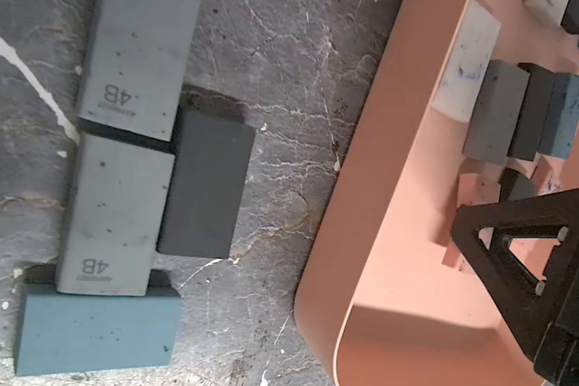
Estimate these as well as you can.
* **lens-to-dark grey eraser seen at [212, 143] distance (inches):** 6
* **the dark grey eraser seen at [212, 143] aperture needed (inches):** 1
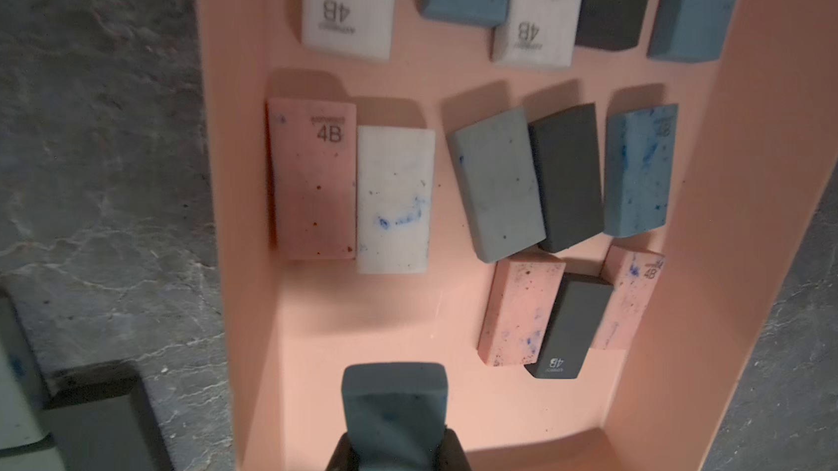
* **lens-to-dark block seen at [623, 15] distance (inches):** 4
